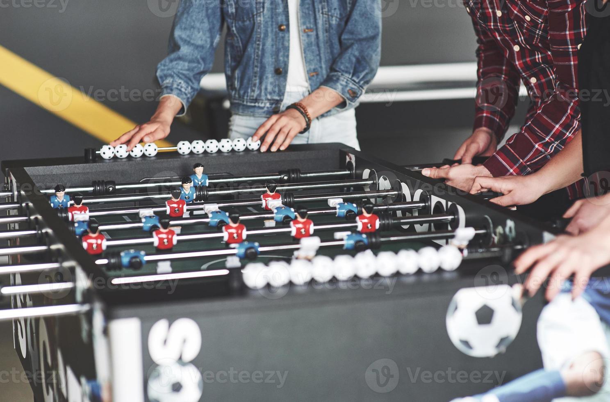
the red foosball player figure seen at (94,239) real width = 4.4 centimeters
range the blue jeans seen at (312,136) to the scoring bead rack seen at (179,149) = 56.9 centimeters
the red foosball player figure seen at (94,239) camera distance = 186.7 centimeters
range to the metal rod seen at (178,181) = 237.9 centimeters
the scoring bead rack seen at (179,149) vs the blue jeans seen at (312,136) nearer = The scoring bead rack
